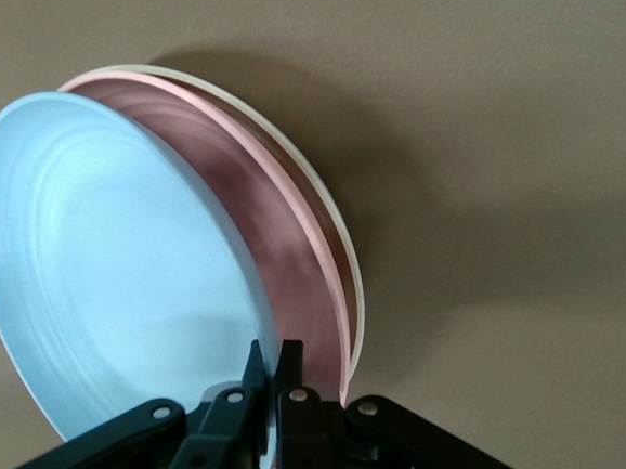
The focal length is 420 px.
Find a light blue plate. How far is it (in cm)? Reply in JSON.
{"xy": [122, 285], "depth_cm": 22.6}
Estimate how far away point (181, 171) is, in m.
0.146
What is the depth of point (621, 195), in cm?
14.2
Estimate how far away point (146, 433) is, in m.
0.101
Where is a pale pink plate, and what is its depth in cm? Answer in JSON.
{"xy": [274, 219], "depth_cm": 18.7}
